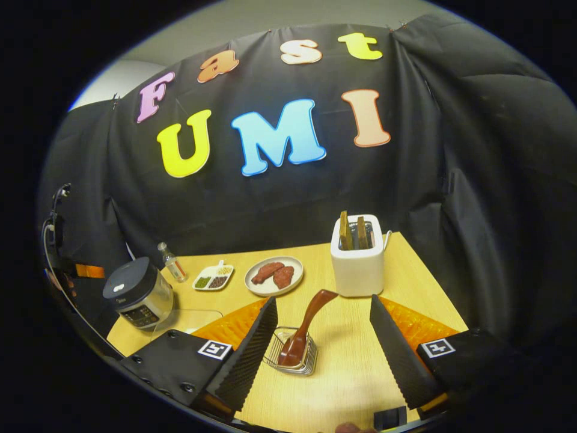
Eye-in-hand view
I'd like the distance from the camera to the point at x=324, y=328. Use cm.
The depth is 37.5 centimeters.
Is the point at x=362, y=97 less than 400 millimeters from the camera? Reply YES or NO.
NO
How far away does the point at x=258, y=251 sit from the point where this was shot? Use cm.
Somewhere near 91.6 centimeters.
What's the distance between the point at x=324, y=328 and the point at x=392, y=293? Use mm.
Approximately 204 millimeters.
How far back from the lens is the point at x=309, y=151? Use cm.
75.4 centimeters from the camera.
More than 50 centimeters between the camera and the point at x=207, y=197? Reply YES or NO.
YES
